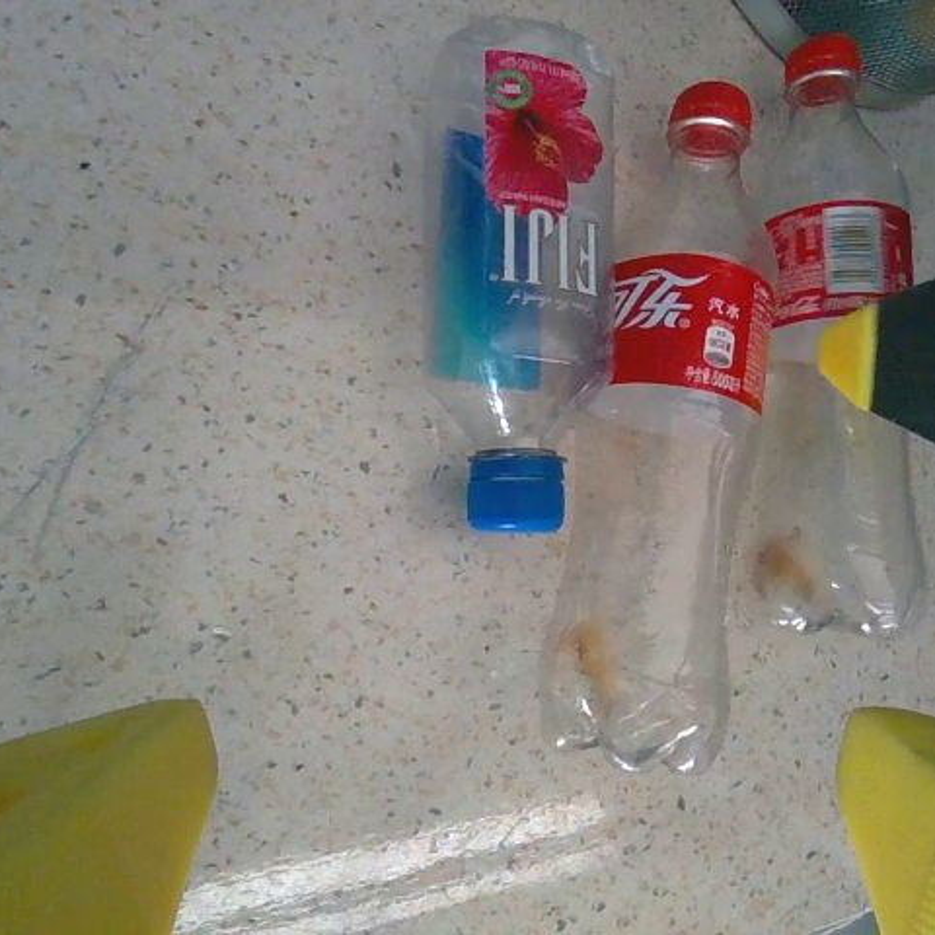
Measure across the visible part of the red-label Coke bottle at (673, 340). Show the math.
Physical size ≈ 24.8 cm
Endpoints: (625, 768), (703, 82)
Size in pixels = √((703 - 625)² + (768 - 82)²) = 690 px
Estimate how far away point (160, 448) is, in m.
0.22
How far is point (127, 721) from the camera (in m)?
0.08
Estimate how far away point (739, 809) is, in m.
0.30
